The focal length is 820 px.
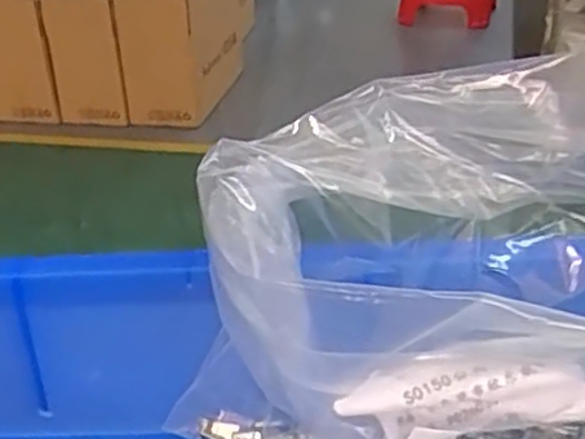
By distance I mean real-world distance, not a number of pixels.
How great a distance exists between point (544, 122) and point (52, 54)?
2.714 m

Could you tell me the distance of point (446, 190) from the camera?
0.927ft

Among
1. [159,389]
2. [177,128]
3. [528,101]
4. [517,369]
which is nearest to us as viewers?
[517,369]

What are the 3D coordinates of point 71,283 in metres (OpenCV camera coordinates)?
(-0.079, 0.023, 0.286)

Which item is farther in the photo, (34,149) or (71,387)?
(34,149)

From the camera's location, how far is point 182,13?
2.533 meters

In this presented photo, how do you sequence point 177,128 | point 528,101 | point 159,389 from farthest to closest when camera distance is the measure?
point 177,128 → point 159,389 → point 528,101

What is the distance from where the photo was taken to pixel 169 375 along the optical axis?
0.299m

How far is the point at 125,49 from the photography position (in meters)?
2.672

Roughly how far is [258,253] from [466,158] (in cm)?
9.4

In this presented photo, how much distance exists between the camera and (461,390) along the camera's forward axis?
0.700 ft

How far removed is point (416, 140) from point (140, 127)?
8.300 ft

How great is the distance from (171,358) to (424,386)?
0.113 metres

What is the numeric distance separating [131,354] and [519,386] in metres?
0.145

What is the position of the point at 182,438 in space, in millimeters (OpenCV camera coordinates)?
(-42, 83, 303)

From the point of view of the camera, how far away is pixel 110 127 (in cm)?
275.7

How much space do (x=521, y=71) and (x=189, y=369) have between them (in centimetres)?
15.3

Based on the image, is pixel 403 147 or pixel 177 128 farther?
pixel 177 128

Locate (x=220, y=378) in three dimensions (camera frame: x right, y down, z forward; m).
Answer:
(-0.026, 0.057, 0.289)

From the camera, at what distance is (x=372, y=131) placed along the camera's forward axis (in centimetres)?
26.8

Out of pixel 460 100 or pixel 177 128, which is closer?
pixel 460 100

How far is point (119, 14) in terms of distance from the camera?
2639mm

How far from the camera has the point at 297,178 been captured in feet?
0.799
